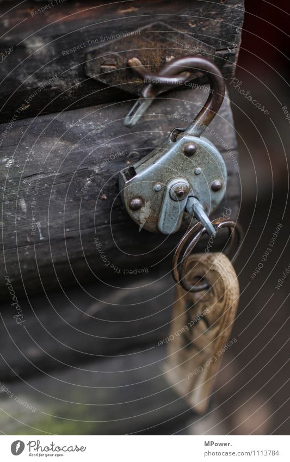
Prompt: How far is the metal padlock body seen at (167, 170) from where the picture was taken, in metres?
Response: Approximately 0.309 m.

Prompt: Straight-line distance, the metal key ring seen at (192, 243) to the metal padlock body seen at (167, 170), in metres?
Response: Roughly 0.038 m.

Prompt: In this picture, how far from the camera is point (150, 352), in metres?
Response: It's roughly 0.461 m from the lens.

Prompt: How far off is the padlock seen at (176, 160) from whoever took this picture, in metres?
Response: Looks like 0.309 m.

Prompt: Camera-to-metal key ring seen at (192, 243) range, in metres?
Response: Estimated at 0.316 m.

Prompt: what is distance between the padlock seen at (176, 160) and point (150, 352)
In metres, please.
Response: I get 0.194 m.

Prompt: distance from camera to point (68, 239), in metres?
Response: Somewhere near 0.342 m.

